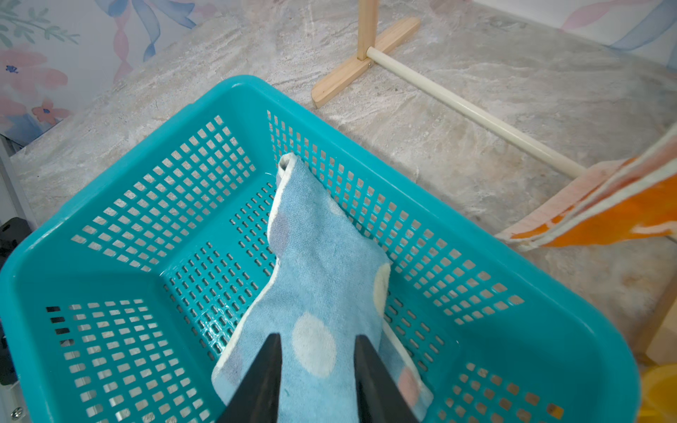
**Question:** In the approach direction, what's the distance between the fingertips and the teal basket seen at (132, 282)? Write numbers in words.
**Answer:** thirteen centimetres

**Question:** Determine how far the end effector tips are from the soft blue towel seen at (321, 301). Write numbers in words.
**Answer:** nine centimetres

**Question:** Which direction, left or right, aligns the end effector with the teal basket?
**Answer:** left

